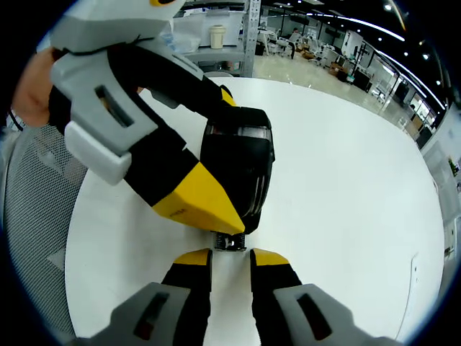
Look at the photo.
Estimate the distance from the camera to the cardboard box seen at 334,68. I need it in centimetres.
That's 267.3 cm.
